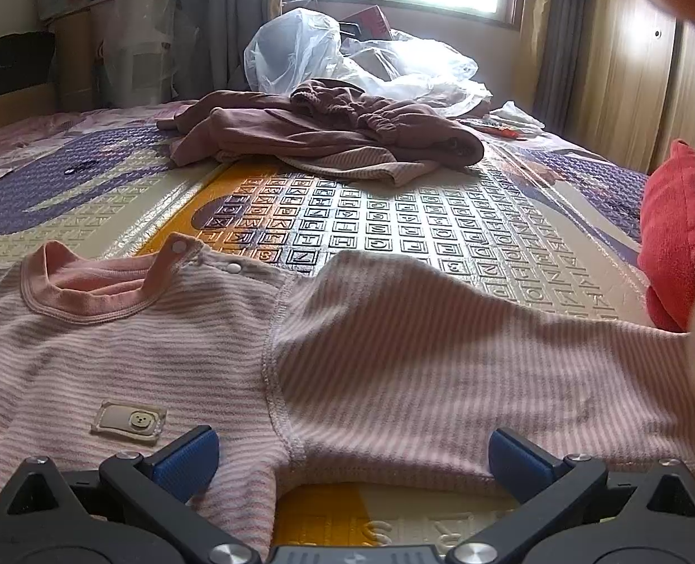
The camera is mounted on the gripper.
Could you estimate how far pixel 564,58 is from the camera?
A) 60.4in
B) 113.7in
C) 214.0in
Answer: A
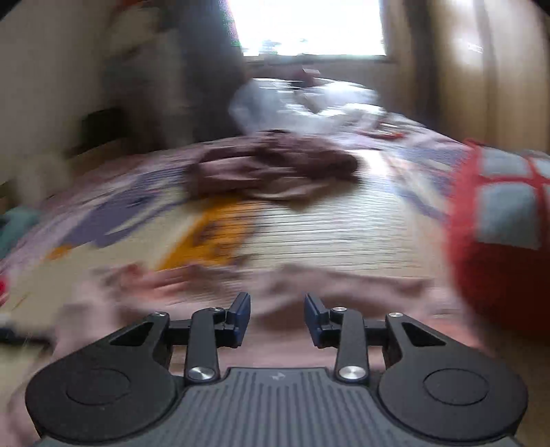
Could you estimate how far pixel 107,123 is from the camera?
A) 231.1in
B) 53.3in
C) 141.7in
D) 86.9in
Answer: B
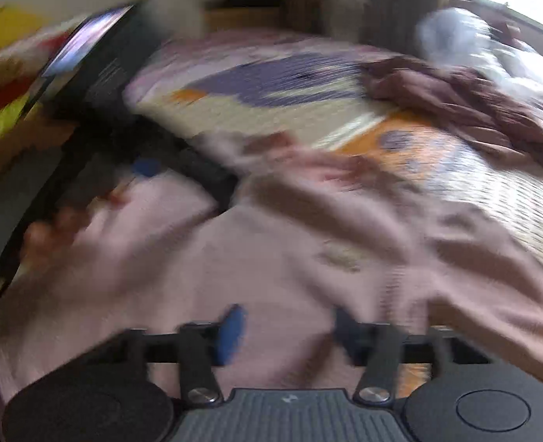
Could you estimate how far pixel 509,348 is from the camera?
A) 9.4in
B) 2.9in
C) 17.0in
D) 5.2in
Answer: D
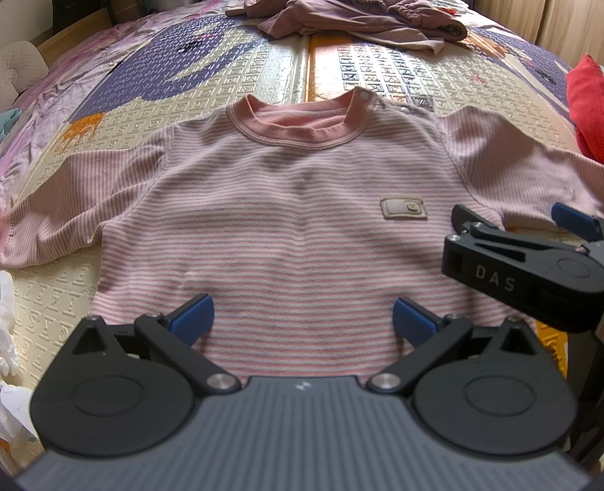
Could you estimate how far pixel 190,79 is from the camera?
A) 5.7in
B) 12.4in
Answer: B
